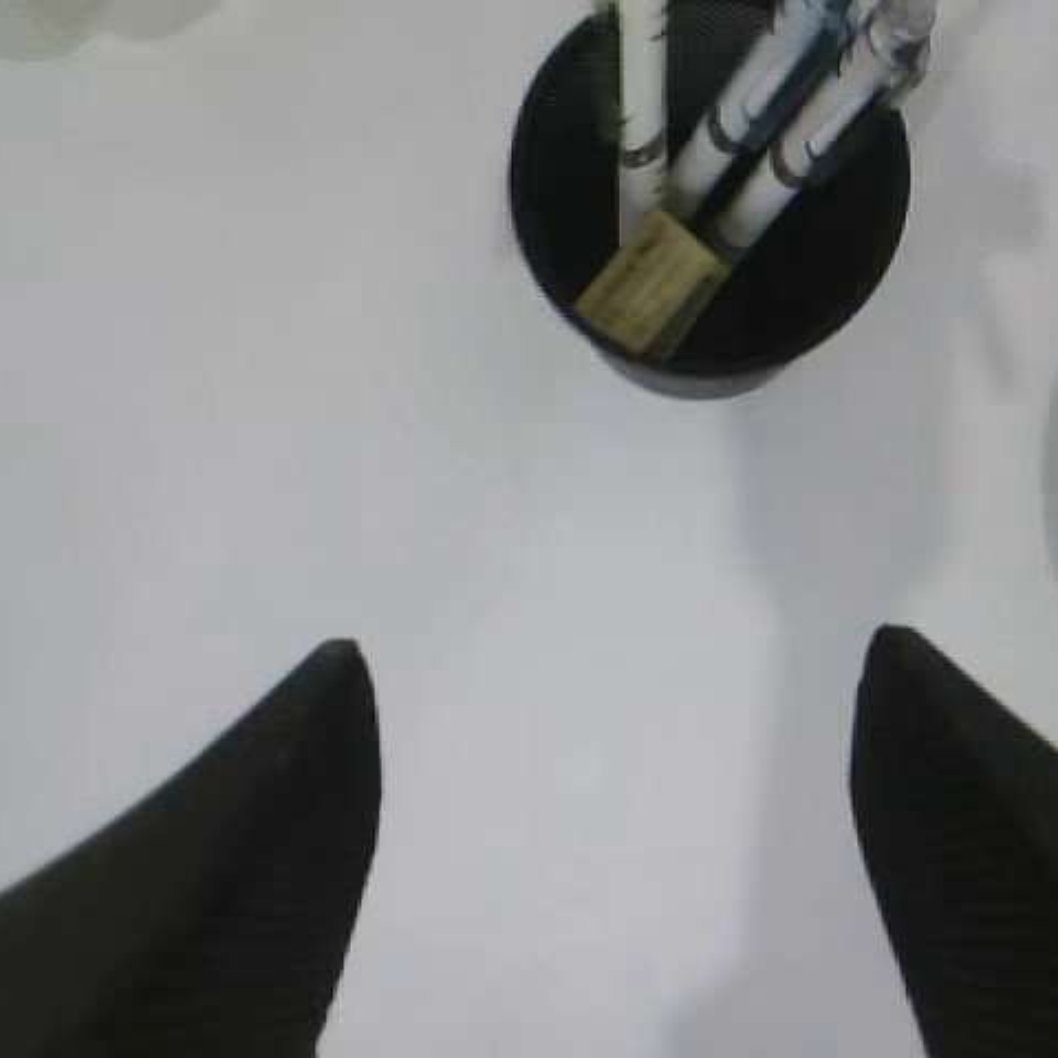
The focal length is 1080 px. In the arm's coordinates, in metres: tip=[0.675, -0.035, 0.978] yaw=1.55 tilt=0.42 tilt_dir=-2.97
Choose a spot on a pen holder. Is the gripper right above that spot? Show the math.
Pen holder: pixel (818, 263)
Where the gripper would land: (665, 562)
Error right in the image ~ 0.038 m
Error up in the image ~ 0.077 m
Image right, in the arm's axes = (cos(yaw), sin(yaw)) = (cos(1.55), sin(1.55)) = (0.021, 1.000)
Image up, in the arm's axes = (-sin(yaw), cos(yaw)) = (-1.000, 0.021)
Move = error right * image right + error up * image up = 0.038 * (0.021, 1.000) + 0.077 * (-1.000, 0.021) = (-0.076, 0.040) m
Target = tip + move = (0.675, -0.035) + (-0.076, 0.040) = (0.599, 0.005) m
Length of the move = sqrt((-0.076)**2 + 0.040**2) = 0.086 m
Lined up (within 0.02 m)? 0.086 >= 0.02, so no
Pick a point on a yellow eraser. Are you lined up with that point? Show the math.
Yellow eraser: pixel (662, 276)
Where the gripper would land: (665, 562)
Error right in the image ~ 0.001 m
Error up in the image ~ 0.072 m
Image right, in the arm's axes = (cos(yaw), sin(yaw)) = (cos(1.55), sin(1.55)) = (0.021, 1.000)
Image up, in the arm's axes = (-sin(yaw), cos(yaw)) = (-1.000, 0.021)
Move = error right * image right + error up * image up = 0.001 * (0.021, 1.000) + 0.072 * (-1.000, 0.021) = (-0.072, 0.003) m
Target = tip + move = (0.675, -0.035) + (-0.072, 0.003) = (0.603, -0.032) m
Length of the move = sqrt((-0.072)**2 + 0.003**2) = 0.072 m
Lined up (within 0.02 m)? 0.072 >= 0.02, so no
